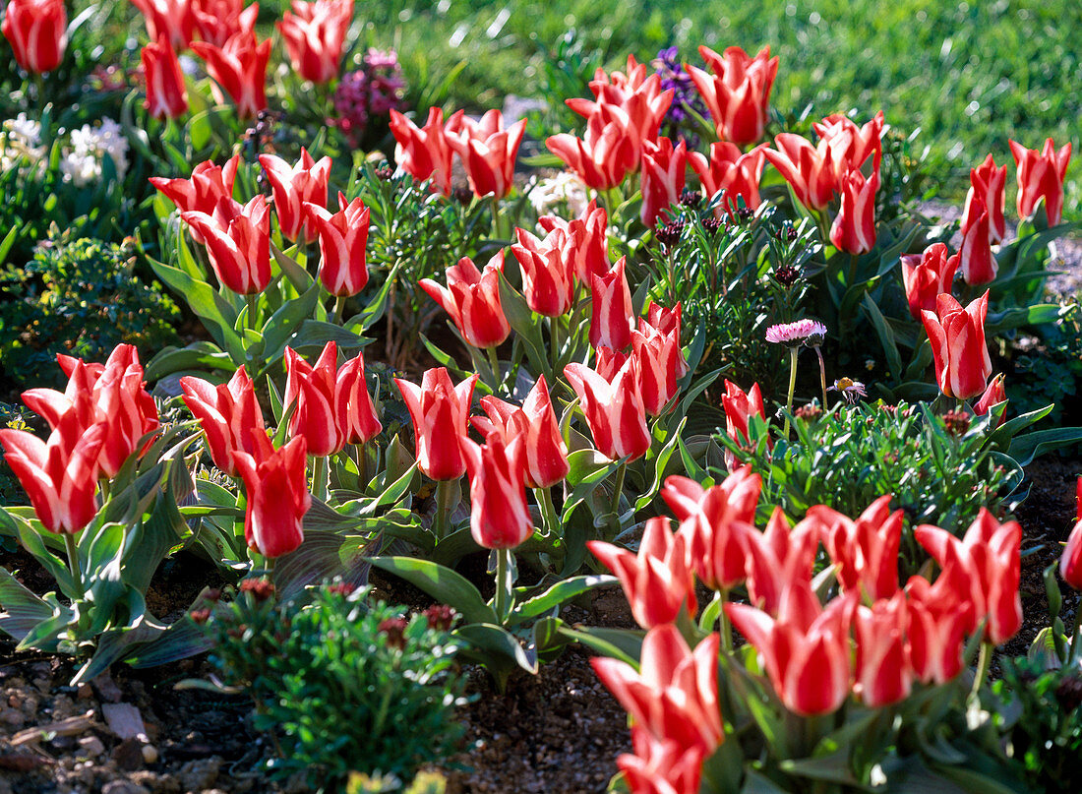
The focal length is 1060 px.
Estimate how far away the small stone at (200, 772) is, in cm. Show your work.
Edge pixels: (177, 773), (221, 764)
Physical size ~ 7.9 cm
Apparent size = sqrt((221 - 177)**2 + (773 - 764)**2) = 45 px
Distance from the camera = focal length * physical size / apparent size = 1060 * 7.9 / 45 = 186.1 cm
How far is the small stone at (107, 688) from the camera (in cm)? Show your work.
Edge pixels: (99, 674), (116, 702)
Physical size ~ 6.3 cm
Apparent size = sqrt((116 - 99)**2 + (702 - 674)**2) = 33 px
Distance from the camera = focal length * physical size / apparent size = 1060 * 6.3 / 33 = 202.4 cm
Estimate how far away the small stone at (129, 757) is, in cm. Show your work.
Edge pixels: (128, 738), (128, 771)
Physical size ~ 5.8 cm
Apparent size = 771 - 738 = 33 px
Distance from the camera = focal length * physical size / apparent size = 1060 * 5.8 / 33 = 186.3 cm
